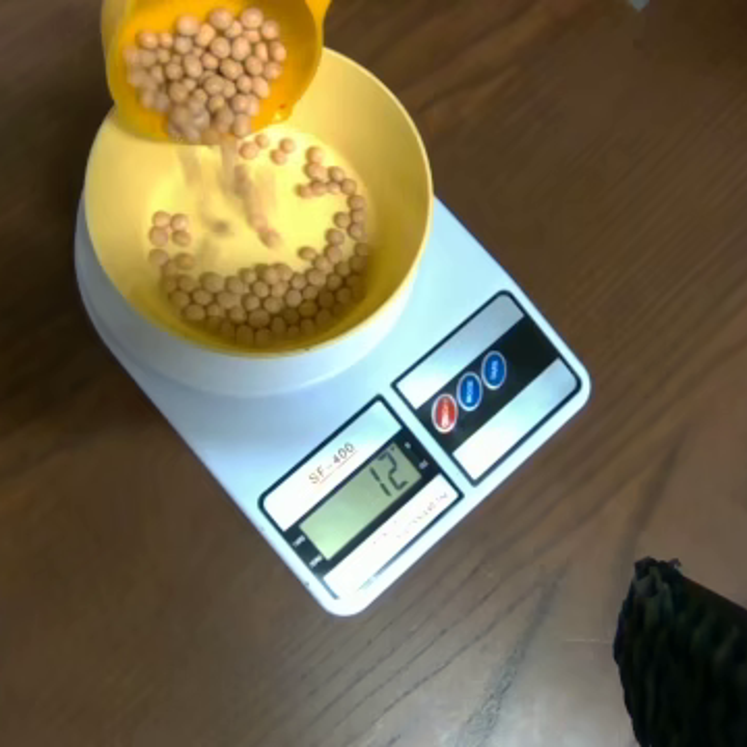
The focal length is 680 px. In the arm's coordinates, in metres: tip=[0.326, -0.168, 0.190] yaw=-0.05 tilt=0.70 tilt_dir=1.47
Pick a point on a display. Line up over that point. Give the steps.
Display: at (376, 499)
Going straight down, the gripper lands at: (282, 566)
Error right in the image ≈ 0.038 m
Error up in the image ≈ 0.027 m
Image right, in the arm's axes = (cos(yaw), sin(yaw)) = (cos(-0.05), sin(-0.05)) = (0.999, -0.050)
Image up, in the arm's axes = (-sin(yaw), cos(yaw)) = (0.050, 0.999)
Move = error right × image right + error up × image up = 0.038 × (0.999, -0.050) + 0.027 × (0.050, 0.999) = (0.039, 0.025) m
Goal = tip + move = (0.326, -0.168) + (0.039, 0.025) = (0.365, -0.143) m
Length of the move = √(0.039² + 0.025²) = 0.046 m
Lined up before moving (within 0.02 m)? 0.046 ≥ 0.02, so no
